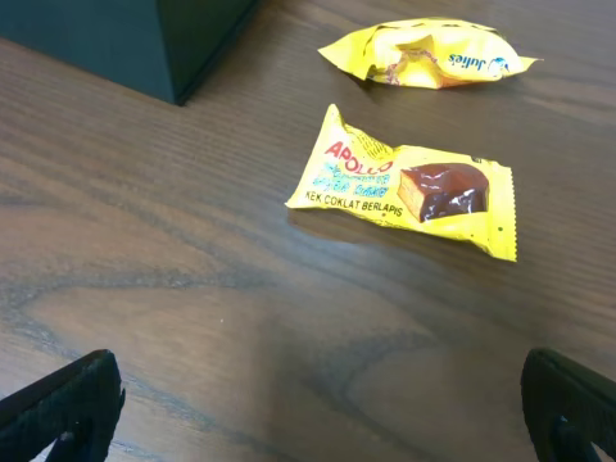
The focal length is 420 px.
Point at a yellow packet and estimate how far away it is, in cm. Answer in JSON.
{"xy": [430, 191], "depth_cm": 19.5}
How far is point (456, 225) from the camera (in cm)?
19.7
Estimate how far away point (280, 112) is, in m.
0.237
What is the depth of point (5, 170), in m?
0.197
